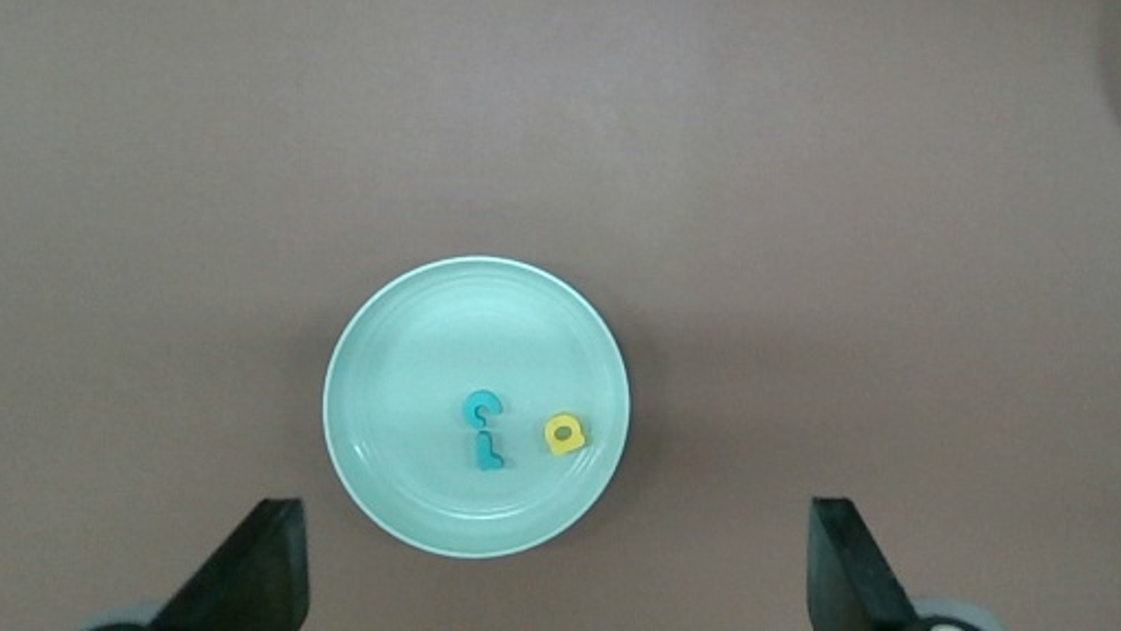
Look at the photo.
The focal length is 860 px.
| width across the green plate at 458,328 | 19.8cm |
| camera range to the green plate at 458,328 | 57.4cm |
